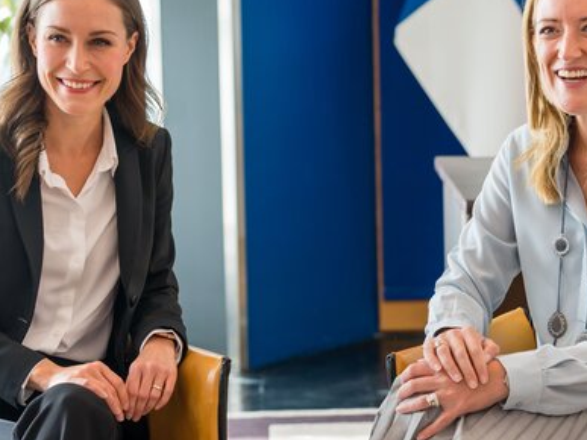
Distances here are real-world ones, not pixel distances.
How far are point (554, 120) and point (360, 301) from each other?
318 cm

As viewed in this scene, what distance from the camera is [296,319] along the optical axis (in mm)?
5585

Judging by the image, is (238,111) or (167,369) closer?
(167,369)

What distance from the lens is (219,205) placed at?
541 centimetres

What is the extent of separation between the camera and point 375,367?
17.6 feet

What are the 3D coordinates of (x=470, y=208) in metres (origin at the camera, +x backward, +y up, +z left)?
(-3.63, 0.03, -0.45)

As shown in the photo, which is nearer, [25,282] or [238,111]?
[25,282]

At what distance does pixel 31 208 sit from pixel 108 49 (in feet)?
1.10

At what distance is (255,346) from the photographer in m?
5.43

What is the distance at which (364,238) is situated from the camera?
5.80 meters

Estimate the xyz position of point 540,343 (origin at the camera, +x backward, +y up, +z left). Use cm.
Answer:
(-264, -23, -46)

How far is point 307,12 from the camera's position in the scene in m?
5.50

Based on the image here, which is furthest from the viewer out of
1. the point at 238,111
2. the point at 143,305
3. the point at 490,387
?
the point at 238,111

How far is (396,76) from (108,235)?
306 centimetres

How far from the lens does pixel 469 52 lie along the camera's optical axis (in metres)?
5.66

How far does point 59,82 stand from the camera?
2.70 meters

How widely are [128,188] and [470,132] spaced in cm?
308

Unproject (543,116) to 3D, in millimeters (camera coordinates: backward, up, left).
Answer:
(-2725, 199, -479)

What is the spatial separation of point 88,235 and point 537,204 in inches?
34.1

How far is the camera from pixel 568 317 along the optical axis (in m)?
2.60

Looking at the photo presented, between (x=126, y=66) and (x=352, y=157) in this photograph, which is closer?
(x=126, y=66)

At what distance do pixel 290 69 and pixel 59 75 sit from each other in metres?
2.80

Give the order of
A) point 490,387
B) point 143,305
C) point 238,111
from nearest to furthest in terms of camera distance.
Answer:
point 490,387, point 143,305, point 238,111
